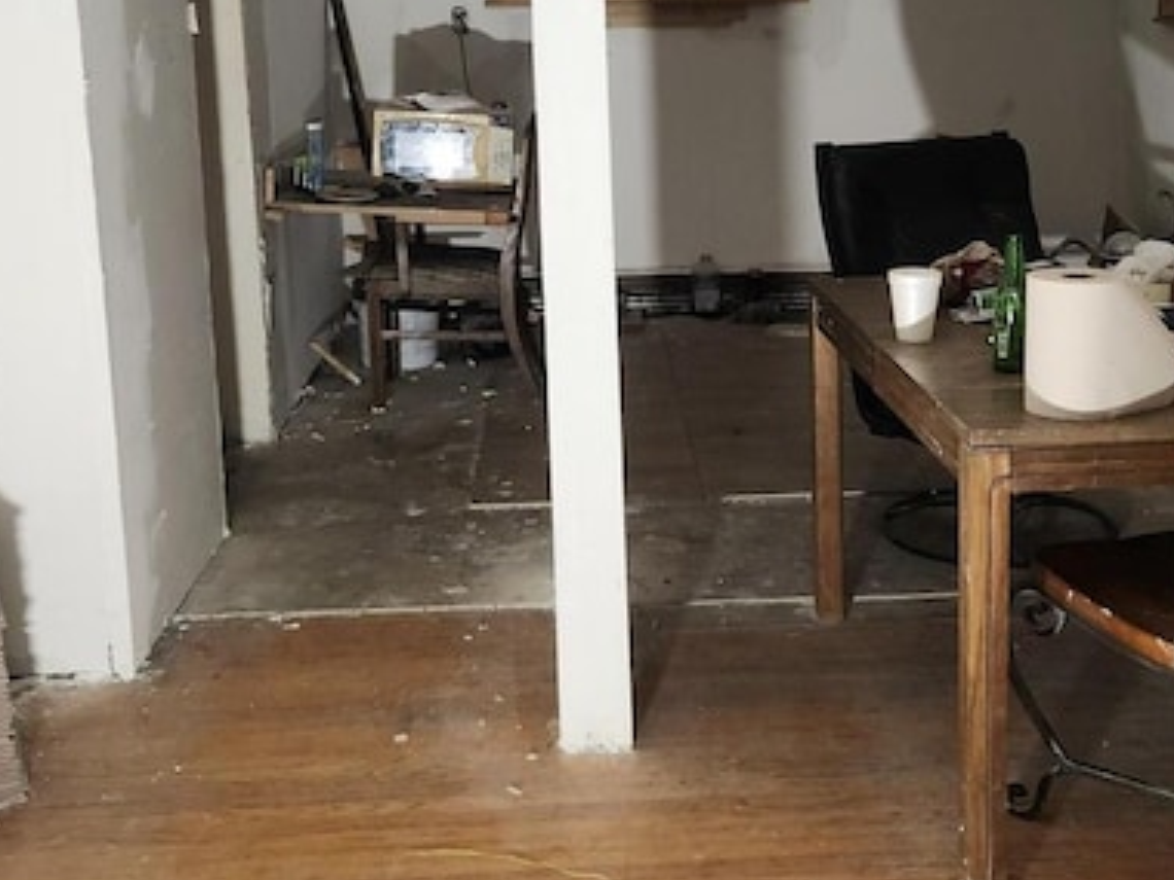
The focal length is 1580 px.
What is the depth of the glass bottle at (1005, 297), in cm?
258.2
